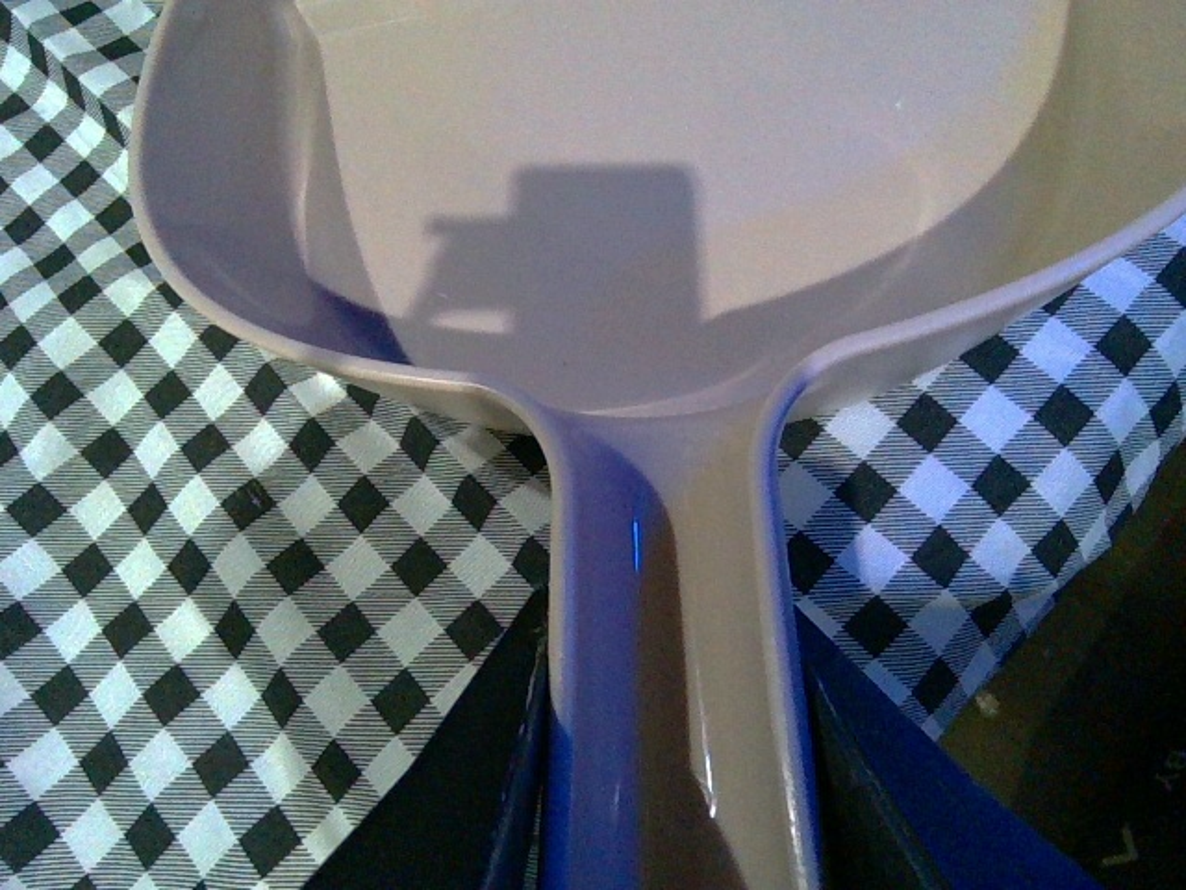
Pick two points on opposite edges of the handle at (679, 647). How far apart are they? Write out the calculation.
Physical span ≈ 2.6 cm
Edge pixels: (550, 649), (793, 647)
Span in pixels = √((793 - 550)² + (649 - 647)²) = 243 px
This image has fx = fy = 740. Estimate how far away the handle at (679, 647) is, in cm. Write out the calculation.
Depth = focal length · physical span / span in pixels = 740 · 2.6 / 243 = 7.9 cm
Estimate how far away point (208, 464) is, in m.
0.18
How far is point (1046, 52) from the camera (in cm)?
16.0
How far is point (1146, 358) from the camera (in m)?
0.16
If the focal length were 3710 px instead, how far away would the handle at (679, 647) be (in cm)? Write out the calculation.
Depth = focal length · physical span / span in pixels = 3710 · 2.6 / 243 = 39.7 cm
